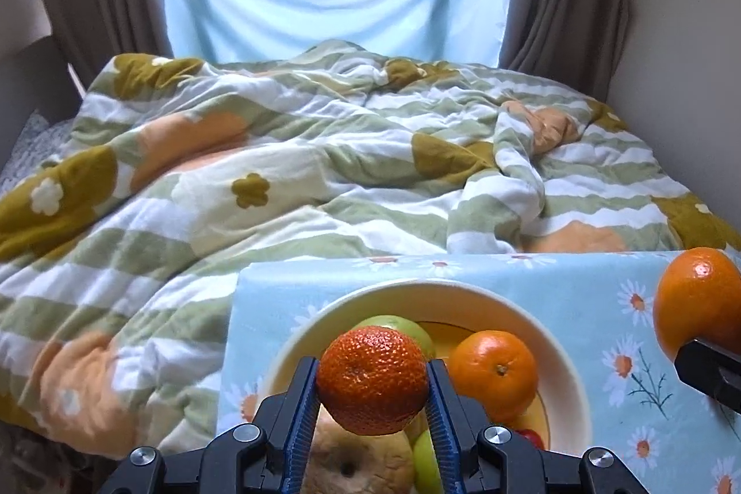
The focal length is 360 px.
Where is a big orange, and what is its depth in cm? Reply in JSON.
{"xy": [373, 386], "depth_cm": 9.8}
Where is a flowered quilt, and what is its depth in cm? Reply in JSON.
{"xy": [76, 318], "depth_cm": 42.5}
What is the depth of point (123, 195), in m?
0.547
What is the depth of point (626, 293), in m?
0.275
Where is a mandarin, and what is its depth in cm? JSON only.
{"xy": [491, 367], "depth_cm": 18.1}
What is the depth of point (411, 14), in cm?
107.4
